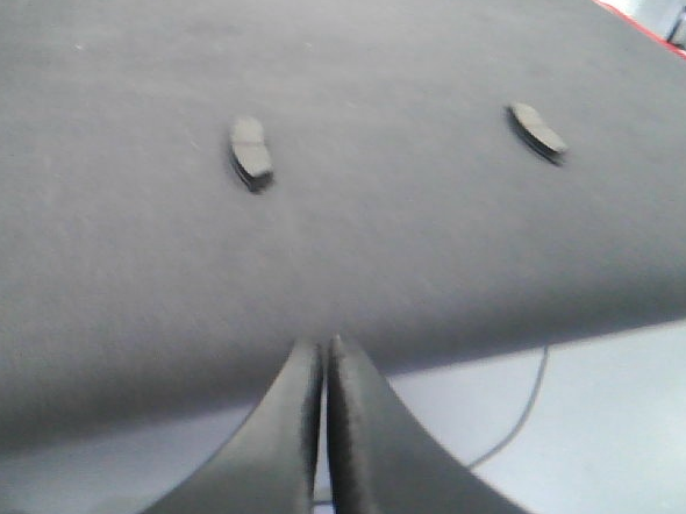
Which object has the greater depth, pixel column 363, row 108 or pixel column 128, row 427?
pixel column 363, row 108
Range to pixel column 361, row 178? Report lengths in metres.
0.556 m
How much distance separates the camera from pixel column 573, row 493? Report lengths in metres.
1.126 m
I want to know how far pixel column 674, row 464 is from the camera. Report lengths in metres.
1.219 m
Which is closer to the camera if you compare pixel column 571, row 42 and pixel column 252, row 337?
pixel column 252, row 337
